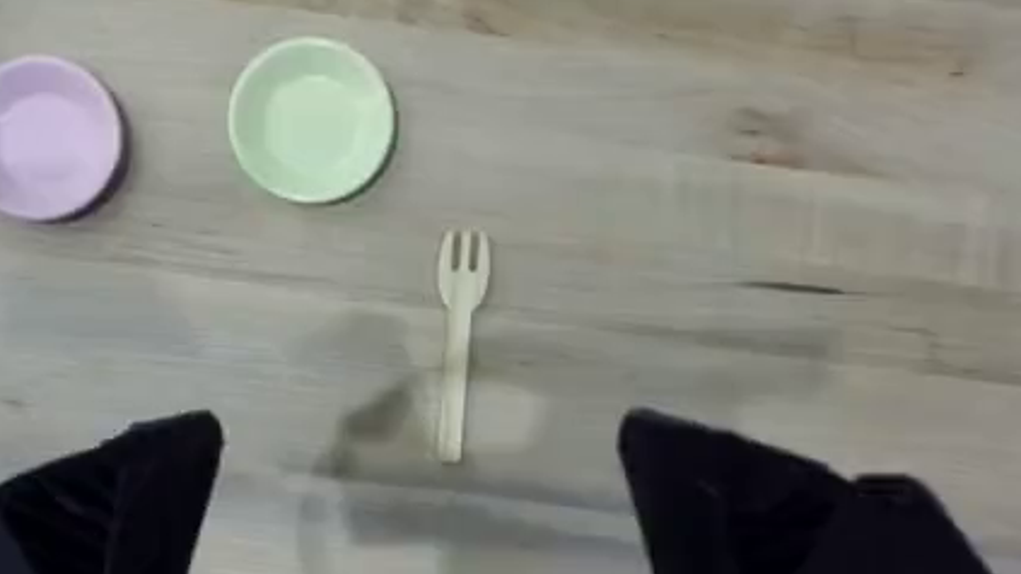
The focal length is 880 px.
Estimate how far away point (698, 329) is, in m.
0.43
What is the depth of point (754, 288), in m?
0.43
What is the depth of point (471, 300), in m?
0.43
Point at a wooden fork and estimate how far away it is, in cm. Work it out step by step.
Position in the image: (459, 338)
Opposite edges: (458, 462), (465, 230)
Span in the image = sqrt((465 - 458)**2 + (462 - 230)**2) = 232 px
True span ~ 11.3 cm
Distance = focal length * true span / span in the image = 880 * 11.3 / 232 = 42.9 cm
